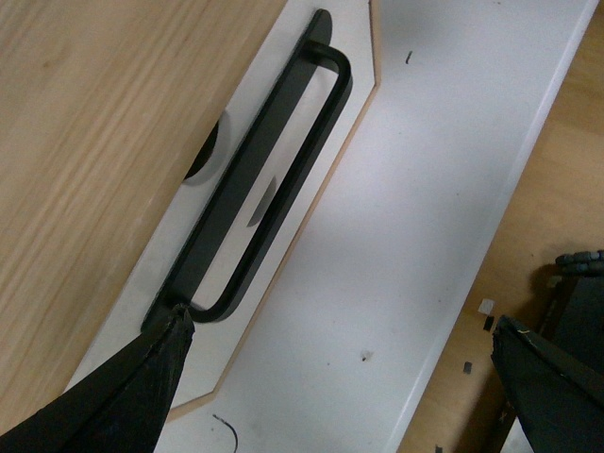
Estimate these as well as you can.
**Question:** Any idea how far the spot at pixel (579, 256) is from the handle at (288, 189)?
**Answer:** roughly 920 millimeters

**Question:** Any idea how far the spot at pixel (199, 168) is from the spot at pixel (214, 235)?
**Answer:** roughly 42 millimeters

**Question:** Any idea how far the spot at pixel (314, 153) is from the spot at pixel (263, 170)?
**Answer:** roughly 44 millimeters

